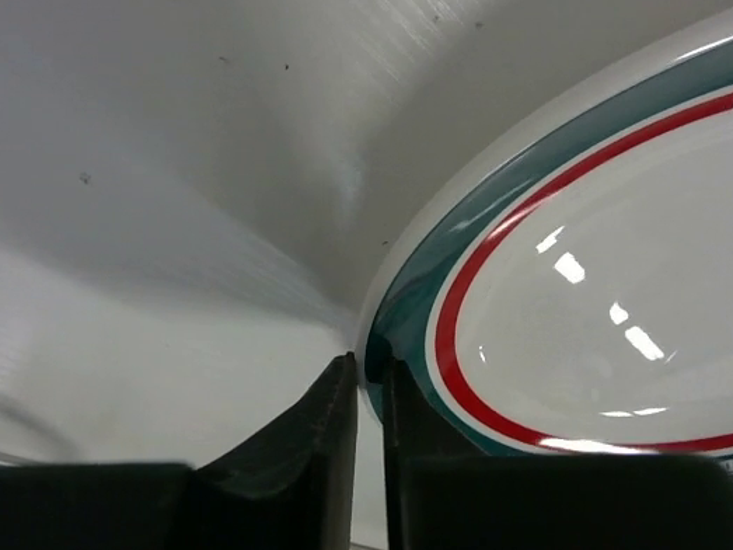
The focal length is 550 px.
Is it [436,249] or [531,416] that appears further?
[531,416]

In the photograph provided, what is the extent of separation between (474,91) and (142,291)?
3.85 inches

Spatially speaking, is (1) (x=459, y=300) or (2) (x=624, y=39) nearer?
(2) (x=624, y=39)

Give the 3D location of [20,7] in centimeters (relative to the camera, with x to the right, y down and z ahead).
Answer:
(-5.8, -4.5, 9.7)

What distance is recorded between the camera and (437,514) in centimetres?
3.1

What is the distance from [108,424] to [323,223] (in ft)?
0.398

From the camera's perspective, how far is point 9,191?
0.124 meters

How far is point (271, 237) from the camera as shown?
0.444ft

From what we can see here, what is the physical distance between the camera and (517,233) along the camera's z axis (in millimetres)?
131

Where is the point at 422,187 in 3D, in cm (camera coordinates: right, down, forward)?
(1.3, -2.0, 12.5)

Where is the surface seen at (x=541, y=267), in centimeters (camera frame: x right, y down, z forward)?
(4.5, -0.2, 13.9)

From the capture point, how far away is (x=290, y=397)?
187 mm

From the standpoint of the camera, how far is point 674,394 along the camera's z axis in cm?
17.6

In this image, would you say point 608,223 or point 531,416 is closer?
point 608,223

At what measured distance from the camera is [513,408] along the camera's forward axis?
0.585 ft

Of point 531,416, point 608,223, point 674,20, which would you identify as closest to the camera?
point 674,20

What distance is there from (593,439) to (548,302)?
75 mm

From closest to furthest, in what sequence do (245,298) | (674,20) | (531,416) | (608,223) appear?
(674,20) → (608,223) → (245,298) → (531,416)

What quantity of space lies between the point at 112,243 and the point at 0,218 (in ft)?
0.077

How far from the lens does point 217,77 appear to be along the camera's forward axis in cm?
10.6

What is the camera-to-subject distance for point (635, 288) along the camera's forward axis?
0.144 meters

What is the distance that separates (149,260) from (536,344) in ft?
0.356

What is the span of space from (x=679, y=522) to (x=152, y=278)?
0.447 feet
